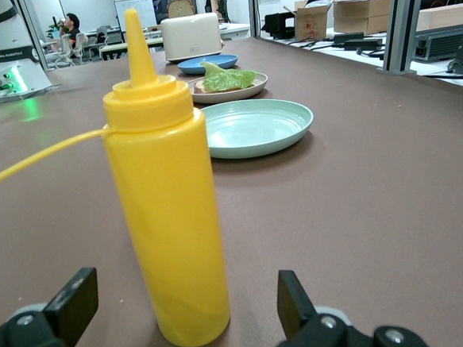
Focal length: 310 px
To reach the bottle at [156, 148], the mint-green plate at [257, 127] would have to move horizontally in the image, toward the left.
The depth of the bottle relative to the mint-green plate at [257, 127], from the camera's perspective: closer.
